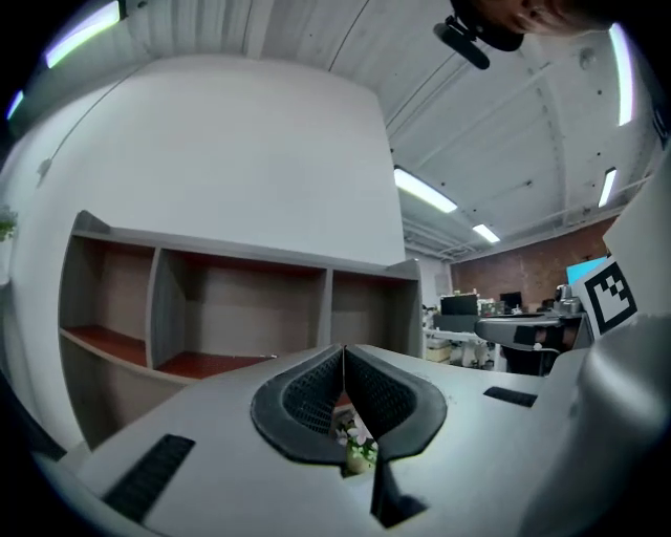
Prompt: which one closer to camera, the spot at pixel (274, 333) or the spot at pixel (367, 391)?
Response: spot at pixel (367, 391)

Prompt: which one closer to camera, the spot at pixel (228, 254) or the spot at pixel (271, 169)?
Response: spot at pixel (228, 254)

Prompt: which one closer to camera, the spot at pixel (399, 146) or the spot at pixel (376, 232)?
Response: spot at pixel (376, 232)

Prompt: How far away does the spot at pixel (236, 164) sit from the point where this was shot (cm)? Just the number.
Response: 37

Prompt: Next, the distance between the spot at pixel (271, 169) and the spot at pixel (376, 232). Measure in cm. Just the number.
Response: 40

